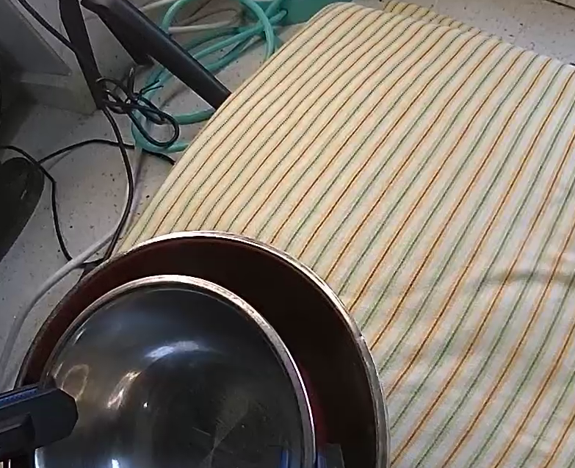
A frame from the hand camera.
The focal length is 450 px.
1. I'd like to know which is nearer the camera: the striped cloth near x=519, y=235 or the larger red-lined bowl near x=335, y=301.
the larger red-lined bowl
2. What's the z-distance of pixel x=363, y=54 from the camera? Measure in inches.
roughly 11.5 inches
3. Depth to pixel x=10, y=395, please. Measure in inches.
roughly 5.4 inches
